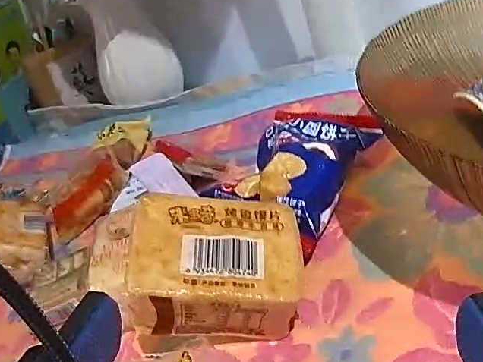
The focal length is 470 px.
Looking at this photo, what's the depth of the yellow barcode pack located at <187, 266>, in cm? The camera is 19.1 centimeters from the yellow barcode pack located at <187, 266>.
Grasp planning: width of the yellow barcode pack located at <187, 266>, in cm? Around 6.5 centimeters across.
